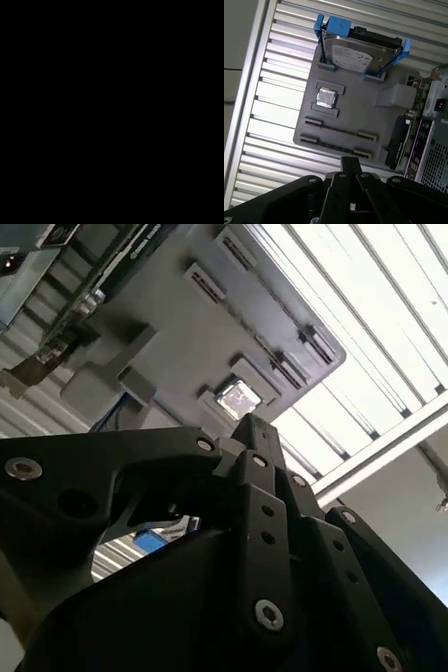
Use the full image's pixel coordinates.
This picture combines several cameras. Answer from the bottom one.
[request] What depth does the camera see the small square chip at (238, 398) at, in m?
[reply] Looks like 0.360 meters.
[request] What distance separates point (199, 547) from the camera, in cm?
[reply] Somewhere near 8.1 centimeters.
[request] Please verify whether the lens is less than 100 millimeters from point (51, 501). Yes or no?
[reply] Yes.
